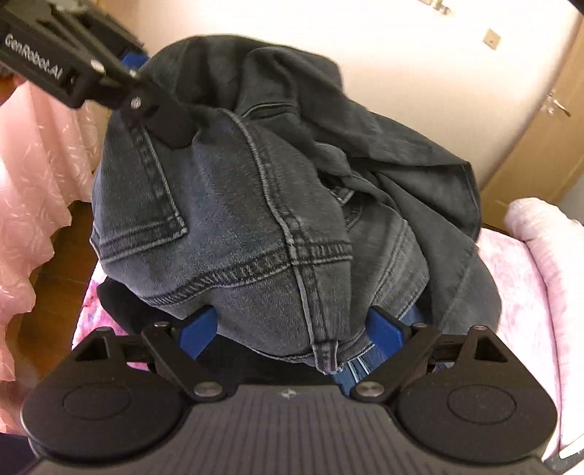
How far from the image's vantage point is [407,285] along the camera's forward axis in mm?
179

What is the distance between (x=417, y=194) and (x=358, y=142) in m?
0.079

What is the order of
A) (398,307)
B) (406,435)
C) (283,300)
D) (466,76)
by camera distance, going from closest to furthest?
(406,435) → (283,300) → (398,307) → (466,76)

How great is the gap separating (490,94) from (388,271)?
1.508 meters

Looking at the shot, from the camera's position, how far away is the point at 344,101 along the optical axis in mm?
174

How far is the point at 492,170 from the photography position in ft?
4.343

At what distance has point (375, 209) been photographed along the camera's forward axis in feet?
0.652

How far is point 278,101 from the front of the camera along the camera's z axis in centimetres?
14.6

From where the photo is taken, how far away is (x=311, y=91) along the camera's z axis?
16.1 centimetres

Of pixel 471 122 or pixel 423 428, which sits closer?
pixel 423 428

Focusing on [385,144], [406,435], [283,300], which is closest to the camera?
[406,435]

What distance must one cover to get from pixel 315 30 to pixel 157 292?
120.4 centimetres

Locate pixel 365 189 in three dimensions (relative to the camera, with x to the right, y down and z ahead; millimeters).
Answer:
(58, -44, 194)

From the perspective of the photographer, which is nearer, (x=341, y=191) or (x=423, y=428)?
(x=423, y=428)

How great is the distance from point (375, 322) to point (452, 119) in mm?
1489

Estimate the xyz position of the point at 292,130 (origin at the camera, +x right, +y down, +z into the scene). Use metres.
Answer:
(0.003, -0.074, 0.158)

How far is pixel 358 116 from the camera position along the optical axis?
7.68 inches

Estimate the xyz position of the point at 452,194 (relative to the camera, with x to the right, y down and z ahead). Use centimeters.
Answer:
(17.0, -5.6, 23.8)

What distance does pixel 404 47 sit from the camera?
87.0 cm

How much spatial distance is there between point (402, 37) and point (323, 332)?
1286mm

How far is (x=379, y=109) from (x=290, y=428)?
1393 mm

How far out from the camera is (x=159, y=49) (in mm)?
881

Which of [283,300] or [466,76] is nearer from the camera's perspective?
[283,300]
